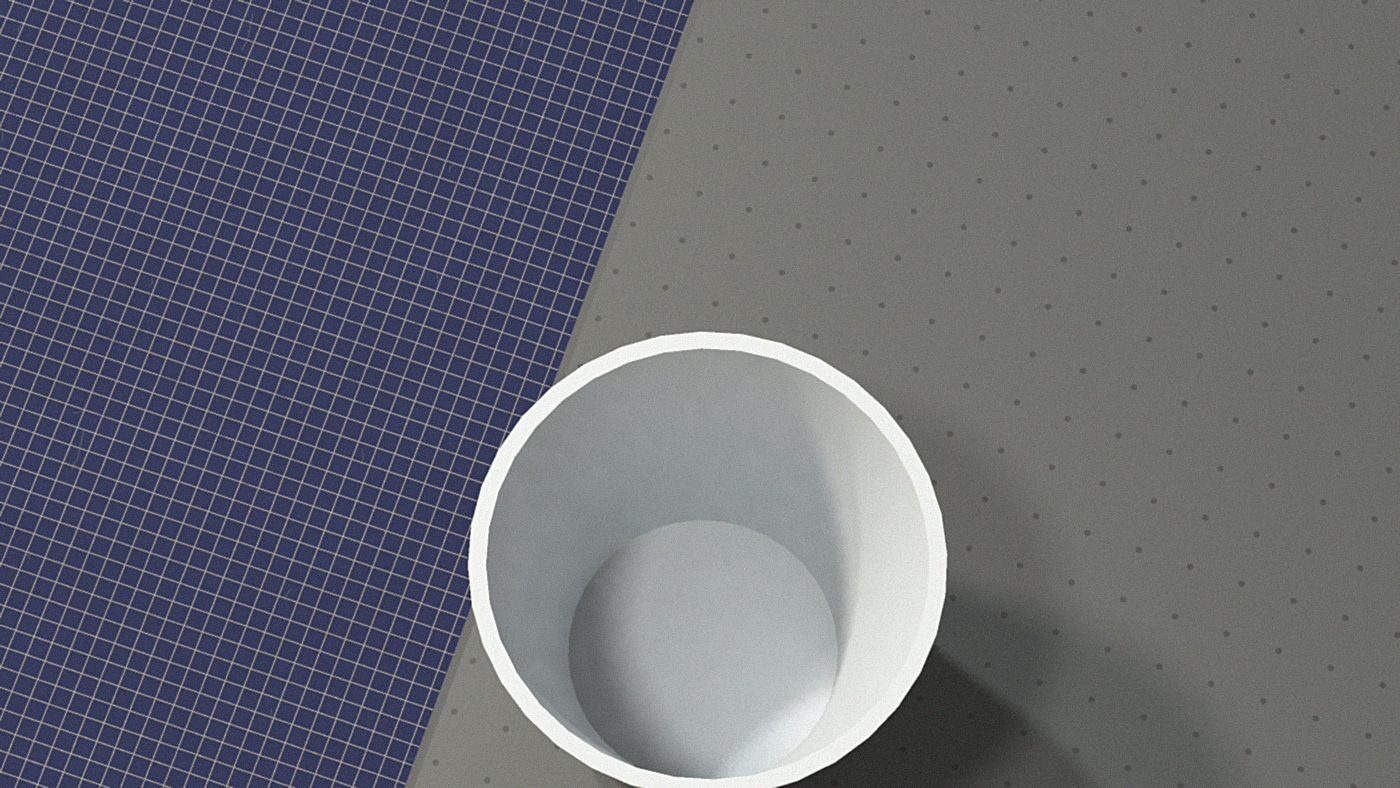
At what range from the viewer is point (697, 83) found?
72.0 centimetres

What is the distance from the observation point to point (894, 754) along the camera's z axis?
0.68 metres

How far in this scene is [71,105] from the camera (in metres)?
1.57

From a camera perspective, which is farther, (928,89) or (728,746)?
(928,89)

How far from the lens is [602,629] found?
68.3 cm

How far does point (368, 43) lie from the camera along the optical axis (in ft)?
5.18

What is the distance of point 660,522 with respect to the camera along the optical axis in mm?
687

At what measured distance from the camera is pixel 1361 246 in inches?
28.00

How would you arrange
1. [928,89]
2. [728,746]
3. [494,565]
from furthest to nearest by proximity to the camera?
[928,89] → [728,746] → [494,565]

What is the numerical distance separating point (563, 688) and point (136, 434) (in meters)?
0.89

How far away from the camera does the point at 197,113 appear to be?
1.57m

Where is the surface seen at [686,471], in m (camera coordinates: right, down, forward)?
(-0.003, 0.015, 0.669)

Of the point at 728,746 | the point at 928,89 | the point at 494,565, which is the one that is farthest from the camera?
the point at 928,89

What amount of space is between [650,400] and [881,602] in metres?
0.06

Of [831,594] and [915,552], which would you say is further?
[831,594]

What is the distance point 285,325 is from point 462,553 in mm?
129

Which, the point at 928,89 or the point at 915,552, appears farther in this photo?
the point at 928,89

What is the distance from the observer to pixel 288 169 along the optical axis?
1.56 metres

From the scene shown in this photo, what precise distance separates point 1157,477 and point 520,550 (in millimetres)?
136

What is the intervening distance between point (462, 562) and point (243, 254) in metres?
0.17

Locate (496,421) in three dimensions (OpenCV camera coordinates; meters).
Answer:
(-0.088, 0.012, 1.529)

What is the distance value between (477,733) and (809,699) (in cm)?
6.4

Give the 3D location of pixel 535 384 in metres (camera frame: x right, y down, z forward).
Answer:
(-0.071, -0.004, 1.534)
